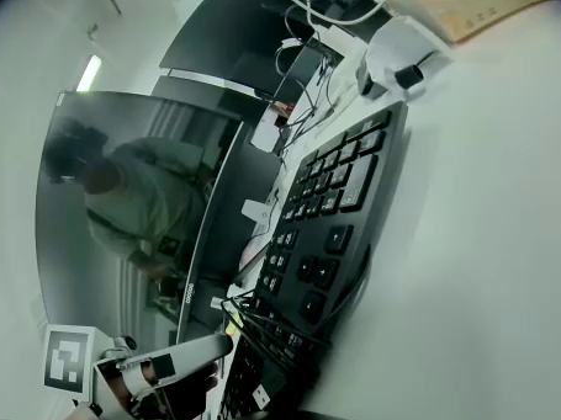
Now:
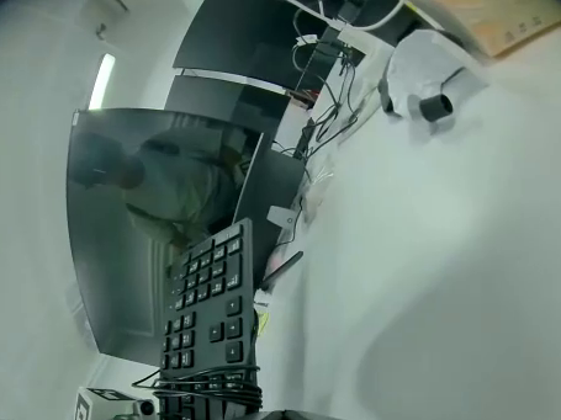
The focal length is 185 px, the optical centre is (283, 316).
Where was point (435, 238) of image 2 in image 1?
[424, 166]
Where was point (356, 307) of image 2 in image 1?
hidden
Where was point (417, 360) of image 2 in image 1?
[435, 276]
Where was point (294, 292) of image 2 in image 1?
hidden
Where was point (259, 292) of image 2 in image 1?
[232, 287]
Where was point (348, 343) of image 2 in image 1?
hidden
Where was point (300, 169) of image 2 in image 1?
[276, 166]
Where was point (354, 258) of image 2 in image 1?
hidden
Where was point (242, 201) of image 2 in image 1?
[217, 186]
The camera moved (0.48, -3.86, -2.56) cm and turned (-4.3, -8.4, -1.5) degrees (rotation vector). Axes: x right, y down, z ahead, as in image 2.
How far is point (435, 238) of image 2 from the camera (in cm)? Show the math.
Match in image 1: (424, 166)
Lens distortion: too large to triangulate
Depth ≈ 7.3 cm
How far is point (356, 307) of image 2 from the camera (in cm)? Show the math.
Match in image 1: hidden, so can't triangulate
Depth ≈ 12.9 cm
